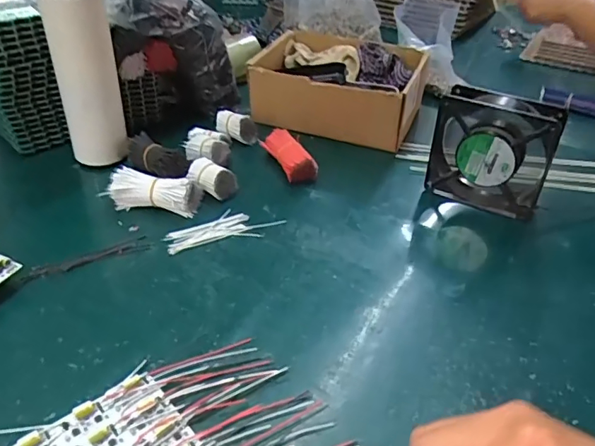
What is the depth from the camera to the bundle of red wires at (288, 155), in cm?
61.1
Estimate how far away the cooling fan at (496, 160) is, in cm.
54.2
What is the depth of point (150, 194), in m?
0.523
